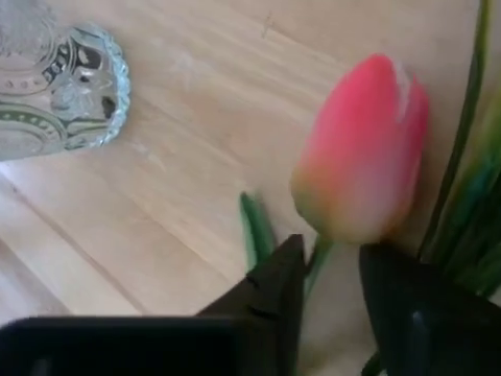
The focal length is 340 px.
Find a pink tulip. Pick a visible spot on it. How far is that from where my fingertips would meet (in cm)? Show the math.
Where the fingertips would meet: pixel (330, 247), depth ~ 10.9 cm
Pink tulip: pixel (364, 151), depth ~ 7.6 cm
Ahead = object depth - fingertip depth = 7.6 - 10.9 = -3.3 cm
Right of the fingertips ~ 0.5 cm
Down from the fingertips ~ -2.7 cm
Total distance = sqrt(ahead**2 + right**2 + down**2) = sqrt((-3.3)**2 + 0.5**2 + (-2.7)**2) = 4.3 cm
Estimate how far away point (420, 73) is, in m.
0.090
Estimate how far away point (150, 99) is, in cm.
13.7
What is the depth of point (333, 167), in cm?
7.8
